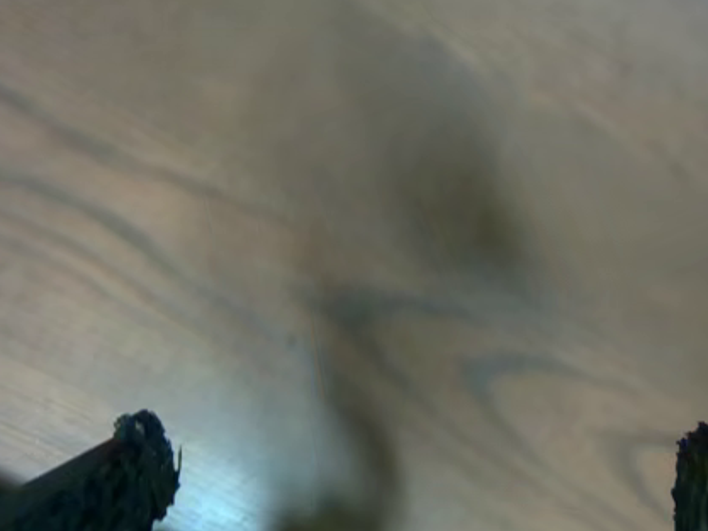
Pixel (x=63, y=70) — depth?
39.2 centimetres

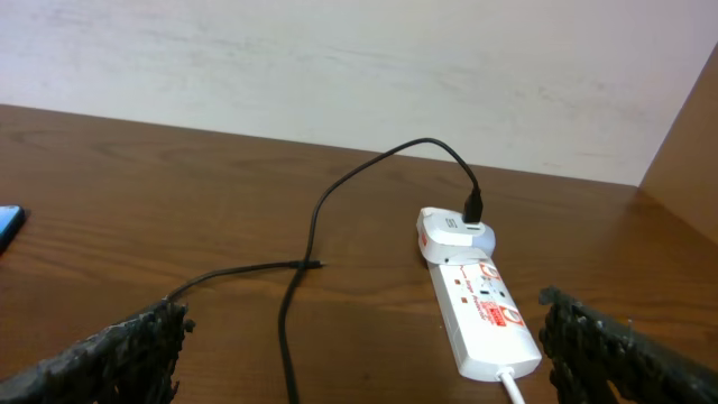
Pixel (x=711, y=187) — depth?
50.4 centimetres

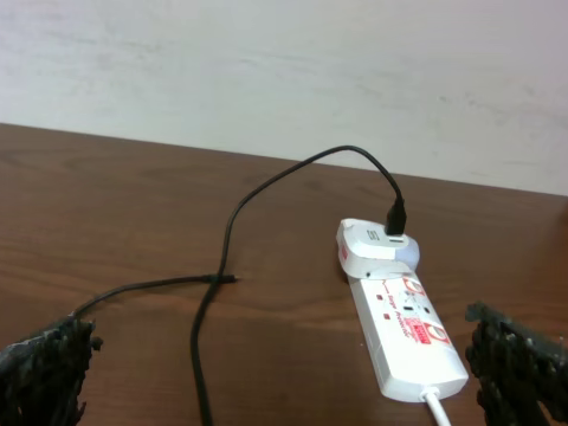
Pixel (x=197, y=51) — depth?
52.2 centimetres

